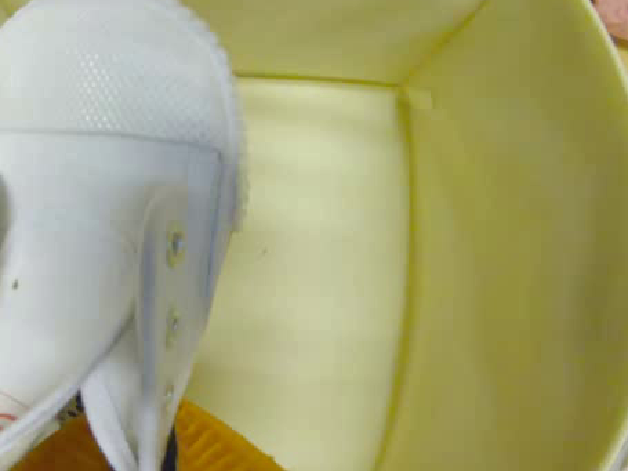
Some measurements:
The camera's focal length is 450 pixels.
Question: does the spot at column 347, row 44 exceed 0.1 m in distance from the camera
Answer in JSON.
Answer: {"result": true}

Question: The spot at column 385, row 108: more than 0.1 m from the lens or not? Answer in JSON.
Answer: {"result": true}

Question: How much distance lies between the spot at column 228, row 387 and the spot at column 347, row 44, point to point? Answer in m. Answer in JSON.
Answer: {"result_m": 0.201}

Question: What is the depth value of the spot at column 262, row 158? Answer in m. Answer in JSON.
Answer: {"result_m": 0.229}

